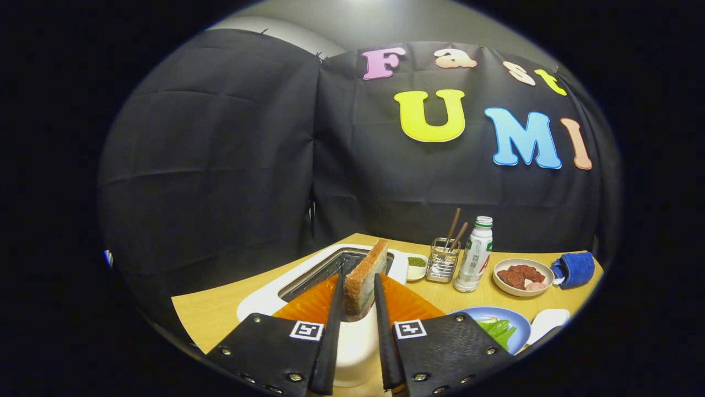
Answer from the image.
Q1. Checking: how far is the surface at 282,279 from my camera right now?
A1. About 16.8 centimetres

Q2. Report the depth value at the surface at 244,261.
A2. About 61.8 centimetres

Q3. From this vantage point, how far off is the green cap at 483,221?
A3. About 29.0 centimetres

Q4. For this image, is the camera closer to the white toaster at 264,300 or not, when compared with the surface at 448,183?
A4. Yes

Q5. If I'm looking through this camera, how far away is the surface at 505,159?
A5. About 49.5 centimetres

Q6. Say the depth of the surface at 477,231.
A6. About 29.9 centimetres

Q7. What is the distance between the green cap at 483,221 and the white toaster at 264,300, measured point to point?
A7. About 38.5 centimetres

